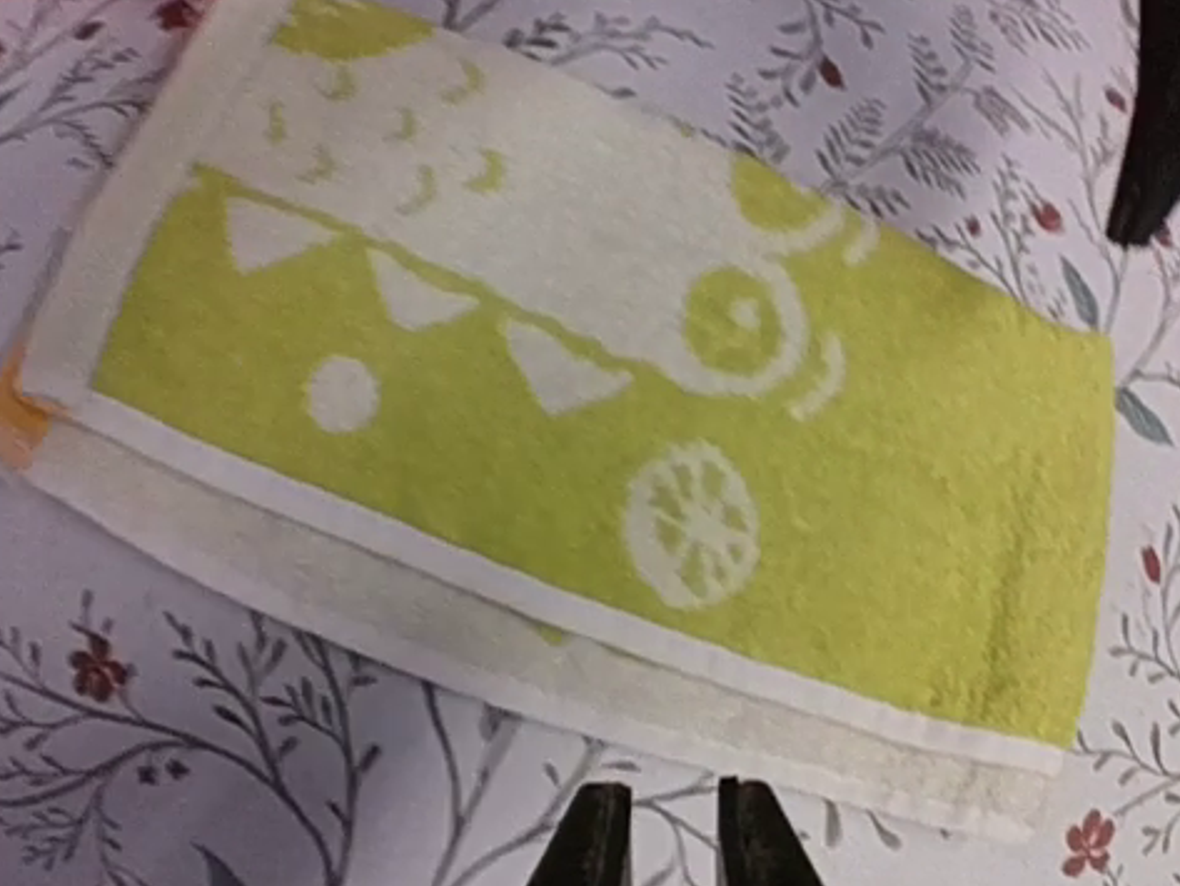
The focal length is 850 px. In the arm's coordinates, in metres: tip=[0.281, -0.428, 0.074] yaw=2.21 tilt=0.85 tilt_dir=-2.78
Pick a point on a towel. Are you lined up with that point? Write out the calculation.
Towel: at (450, 310)
Spot straight below the gripper: (675, 815)
Gap right in the picture ≈ -0.030 m
Gap up in the picture ≈ 0.087 m
Picture right, in the arm's axes = (cos(yaw), sin(yaw)) = (cos(2.21), sin(2.21)) = (-0.597, 0.803)
Picture up, in the arm's axes = (-sin(yaw), cos(yaw)) = (-0.803, -0.597)
Move = gap right × picture right + gap up × picture up = -0.030 × (-0.597, 0.803) + 0.087 × (-0.803, -0.597) = (-0.052, -0.076) m
New position = tip + move = (0.281, -0.428) + (-0.052, -0.076) = (0.229, -0.504) m
Length of the move = √((-0.052)² + (-0.076)²) = 0.092 m
Lined up (within 0.02 m)? 0.092 ≥ 0.02, so no
